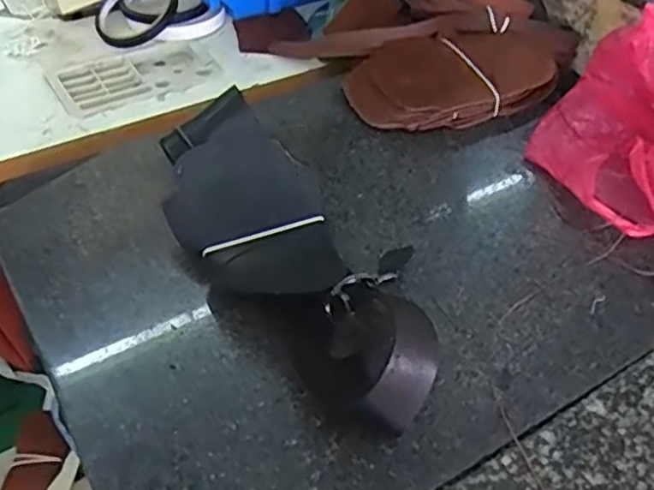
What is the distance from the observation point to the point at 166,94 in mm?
629

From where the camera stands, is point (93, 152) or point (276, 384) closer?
point (276, 384)

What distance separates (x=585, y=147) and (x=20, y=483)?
77.0 centimetres

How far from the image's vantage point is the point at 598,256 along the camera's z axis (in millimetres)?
469

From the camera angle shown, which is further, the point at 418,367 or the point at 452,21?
the point at 452,21

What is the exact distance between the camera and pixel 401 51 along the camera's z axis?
2.010 feet

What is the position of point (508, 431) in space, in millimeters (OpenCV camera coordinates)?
(100, 103, 371)

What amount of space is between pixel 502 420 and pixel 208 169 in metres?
0.250

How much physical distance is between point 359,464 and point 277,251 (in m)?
0.155

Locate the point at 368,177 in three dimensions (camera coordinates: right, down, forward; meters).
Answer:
(0.032, -0.053, 0.525)

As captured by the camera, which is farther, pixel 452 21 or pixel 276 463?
pixel 452 21

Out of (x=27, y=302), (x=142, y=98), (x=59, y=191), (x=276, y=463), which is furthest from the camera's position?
(x=142, y=98)

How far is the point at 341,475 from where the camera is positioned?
1.148ft

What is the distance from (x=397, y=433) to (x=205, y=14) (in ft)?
1.673

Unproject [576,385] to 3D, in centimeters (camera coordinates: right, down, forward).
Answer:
(14.6, 8.2, 39.3)

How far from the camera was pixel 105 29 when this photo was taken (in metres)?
0.688

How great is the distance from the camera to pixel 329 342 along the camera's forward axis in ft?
1.295

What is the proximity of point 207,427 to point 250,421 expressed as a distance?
0.023 metres

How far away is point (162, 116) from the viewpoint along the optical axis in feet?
1.956

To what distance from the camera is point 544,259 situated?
465 mm

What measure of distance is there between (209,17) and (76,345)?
42.2 cm

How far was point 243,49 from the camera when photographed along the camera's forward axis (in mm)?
694

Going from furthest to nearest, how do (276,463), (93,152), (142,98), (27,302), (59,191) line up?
1. (142,98)
2. (93,152)
3. (59,191)
4. (27,302)
5. (276,463)
